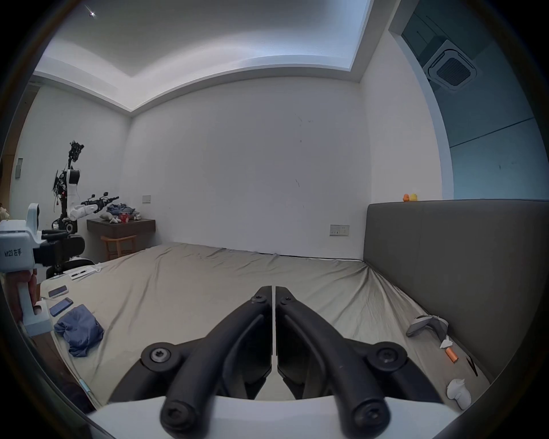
dist the surface at (252, 263) to the surface at (400, 168) (cm): 124.6
camera range to the surface at (393, 153) (cm): 88.1
the surface at (252, 263) camera distance (cm): 118.4
